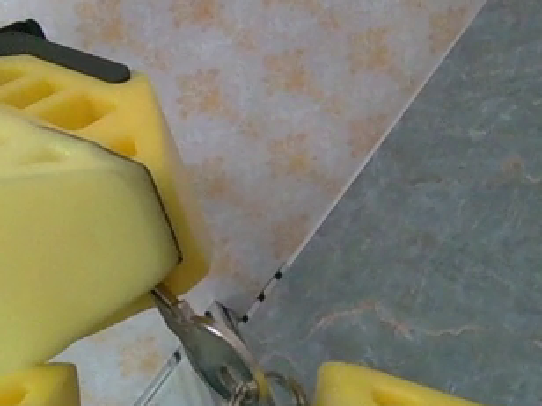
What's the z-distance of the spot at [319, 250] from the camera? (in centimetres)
The camera is 67.7 centimetres from the spot at [319, 250].
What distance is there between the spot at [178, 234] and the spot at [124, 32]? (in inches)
Best guess: 24.0 inches.
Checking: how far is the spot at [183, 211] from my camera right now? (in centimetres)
The depth is 8.6 centimetres.
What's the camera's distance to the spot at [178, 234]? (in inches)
3.4 inches or so.
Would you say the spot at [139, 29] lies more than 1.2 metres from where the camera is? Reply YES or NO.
NO
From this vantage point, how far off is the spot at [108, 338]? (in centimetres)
76.7 centimetres or so.
